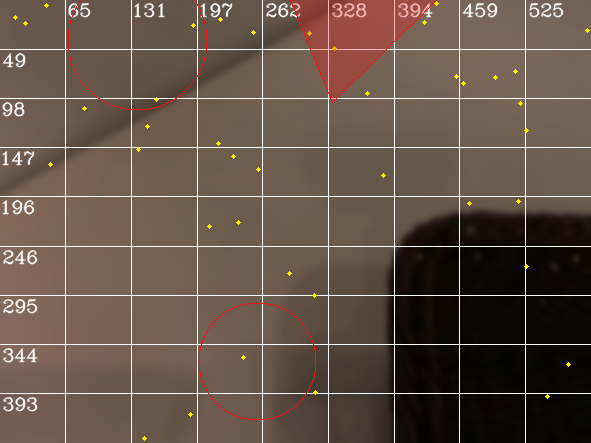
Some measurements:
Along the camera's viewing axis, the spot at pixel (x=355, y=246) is 33.7 cm out.
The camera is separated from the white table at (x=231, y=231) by 34.1 cm.
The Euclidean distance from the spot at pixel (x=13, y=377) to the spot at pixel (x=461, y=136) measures 30.1 cm.
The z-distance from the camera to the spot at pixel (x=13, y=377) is 28.9 cm.
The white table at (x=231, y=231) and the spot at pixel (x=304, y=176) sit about 6.0 cm from each other.
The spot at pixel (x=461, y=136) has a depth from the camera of 37.5 cm.
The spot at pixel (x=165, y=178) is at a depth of 35.7 cm.
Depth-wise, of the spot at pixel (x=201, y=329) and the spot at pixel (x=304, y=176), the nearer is the spot at pixel (x=201, y=329).
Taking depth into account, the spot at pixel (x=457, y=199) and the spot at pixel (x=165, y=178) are 18.4 cm apart.
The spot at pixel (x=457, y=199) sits 35.2 cm from the camera.
